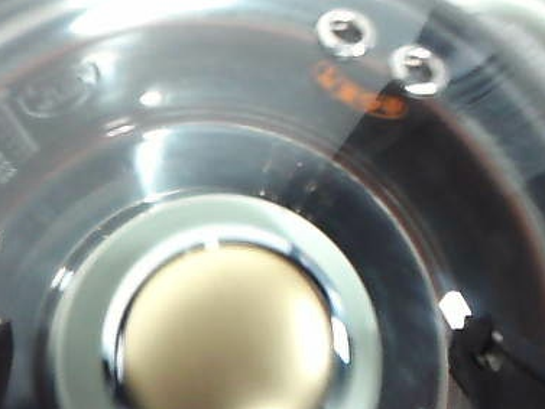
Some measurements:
**Checking: how far is point 513,311 from my camera right now?**
Point 513,311 sits about 220 millimeters away.

**Determine whether the knob seen at 223,350 or point 269,65 is closer to the camera. Answer "NOT_FOUND" if you can't see it.**
Pretty sure it's the knob seen at 223,350.

**Less than 100 millimeters between the lens and point 237,294?**
nope

